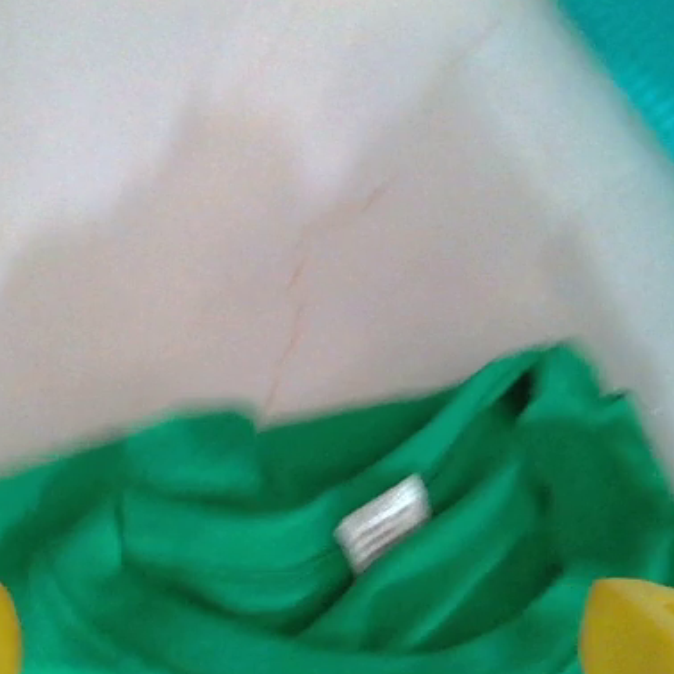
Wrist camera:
The small white neck label has a width of 1.6 centimeters.
The z-distance from the camera to the small white neck label is 22.1 centimeters.
